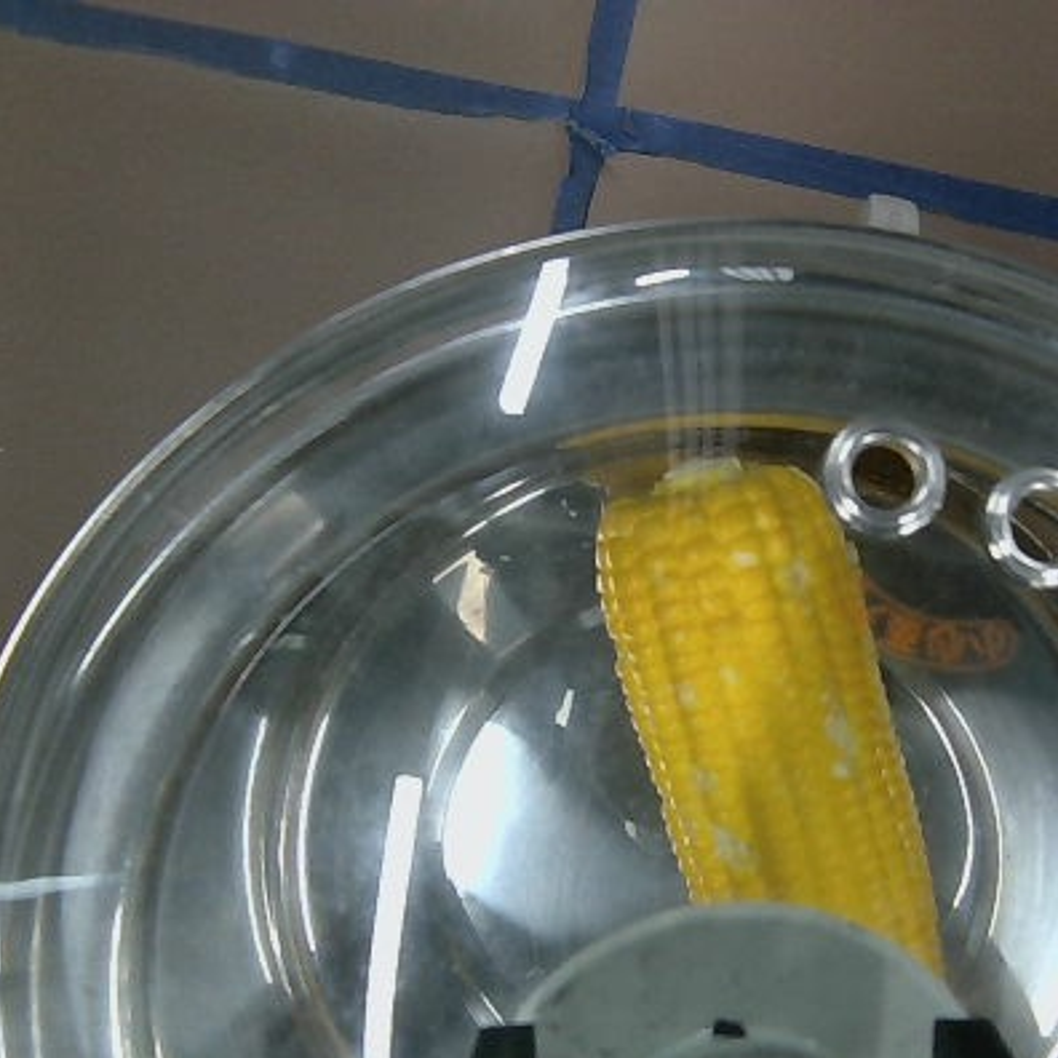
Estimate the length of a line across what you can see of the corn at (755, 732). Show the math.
Physical size ≈ 4.8 cm
Endpoints: (648, 759), (886, 701)
Size in pixels = sqrt((886 - 648)^2 + (759 - 701)^2) = 245 px
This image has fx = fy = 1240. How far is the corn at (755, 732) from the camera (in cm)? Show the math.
Depth = focal length * physical size / size in pixels = 1240 * 4.8 / 245 = 24.3 cm
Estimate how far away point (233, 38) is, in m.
0.302
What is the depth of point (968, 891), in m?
0.290
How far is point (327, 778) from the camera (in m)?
0.271
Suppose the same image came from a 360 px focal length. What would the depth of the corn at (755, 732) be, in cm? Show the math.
Depth = focal length * physical size / size in pixels = 360 * 4.8 / 245 = 7.1 cm
